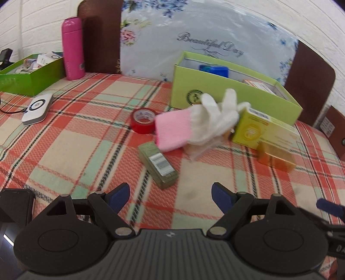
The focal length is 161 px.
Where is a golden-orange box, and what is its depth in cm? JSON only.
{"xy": [276, 158], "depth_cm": 22.7}
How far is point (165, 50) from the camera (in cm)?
36.4
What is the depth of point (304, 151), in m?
0.291
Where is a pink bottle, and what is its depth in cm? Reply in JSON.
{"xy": [72, 48], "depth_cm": 32.1}
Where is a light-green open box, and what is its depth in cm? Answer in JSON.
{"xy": [208, 84], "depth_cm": 25.9}
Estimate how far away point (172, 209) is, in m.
0.170
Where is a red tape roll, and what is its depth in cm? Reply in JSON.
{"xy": [143, 121], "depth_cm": 25.2}
